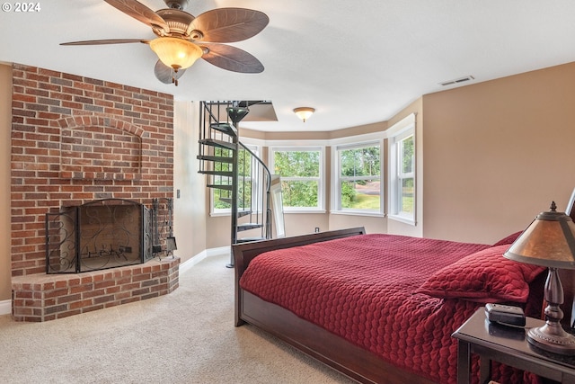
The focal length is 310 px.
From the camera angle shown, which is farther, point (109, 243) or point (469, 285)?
point (109, 243)

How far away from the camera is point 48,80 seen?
2939 mm

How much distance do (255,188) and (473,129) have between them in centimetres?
357

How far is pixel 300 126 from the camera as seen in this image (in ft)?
18.5

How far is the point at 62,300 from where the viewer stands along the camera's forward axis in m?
2.70

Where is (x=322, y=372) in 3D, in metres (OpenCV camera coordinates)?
(0.21, 1.10, 1.88)

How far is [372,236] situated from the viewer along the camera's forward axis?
322cm

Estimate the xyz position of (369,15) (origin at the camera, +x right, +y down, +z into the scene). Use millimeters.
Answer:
(532, -1140, 1993)

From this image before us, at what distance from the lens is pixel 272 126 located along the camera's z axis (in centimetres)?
561

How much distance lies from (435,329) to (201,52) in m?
2.06

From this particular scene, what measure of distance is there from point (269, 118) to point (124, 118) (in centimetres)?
236

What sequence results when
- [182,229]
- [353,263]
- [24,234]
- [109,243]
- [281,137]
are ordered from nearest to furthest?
[353,263] < [24,234] < [109,243] < [182,229] < [281,137]

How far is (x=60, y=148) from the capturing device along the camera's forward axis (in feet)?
9.81

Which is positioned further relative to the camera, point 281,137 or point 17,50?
point 281,137

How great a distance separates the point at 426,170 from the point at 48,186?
13.3 feet

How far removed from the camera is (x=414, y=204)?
403 cm

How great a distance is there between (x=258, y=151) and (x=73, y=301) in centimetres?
393

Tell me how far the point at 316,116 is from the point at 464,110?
6.84 ft

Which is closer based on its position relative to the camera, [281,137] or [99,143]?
[99,143]

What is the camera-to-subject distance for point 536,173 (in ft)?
9.69

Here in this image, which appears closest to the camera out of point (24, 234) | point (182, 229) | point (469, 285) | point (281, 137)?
point (469, 285)

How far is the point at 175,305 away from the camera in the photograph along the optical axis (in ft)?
9.82

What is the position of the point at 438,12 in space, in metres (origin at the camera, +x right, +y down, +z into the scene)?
(0.97, -1.15, 1.97)
